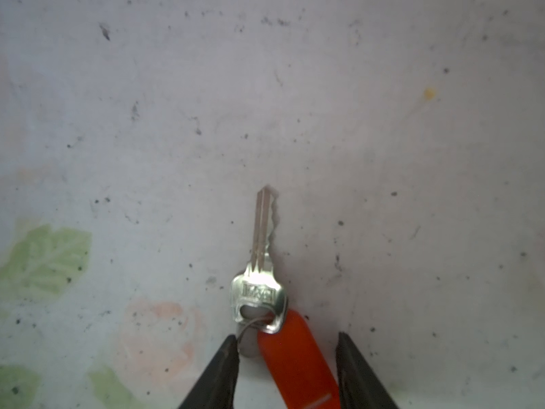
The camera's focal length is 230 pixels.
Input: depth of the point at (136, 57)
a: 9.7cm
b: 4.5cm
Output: a
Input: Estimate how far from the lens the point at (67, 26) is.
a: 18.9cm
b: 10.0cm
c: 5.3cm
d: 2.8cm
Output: b
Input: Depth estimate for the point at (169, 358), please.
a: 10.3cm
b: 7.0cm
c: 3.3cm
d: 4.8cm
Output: a
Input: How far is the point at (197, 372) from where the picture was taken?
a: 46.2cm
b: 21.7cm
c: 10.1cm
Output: c
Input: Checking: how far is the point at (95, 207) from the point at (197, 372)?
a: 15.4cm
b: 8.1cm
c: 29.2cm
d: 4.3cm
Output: b
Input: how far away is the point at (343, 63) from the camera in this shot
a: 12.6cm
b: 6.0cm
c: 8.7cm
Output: c
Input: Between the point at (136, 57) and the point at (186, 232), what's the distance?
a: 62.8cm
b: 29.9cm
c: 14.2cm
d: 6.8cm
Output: d
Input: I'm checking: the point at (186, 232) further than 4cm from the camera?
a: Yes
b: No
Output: a
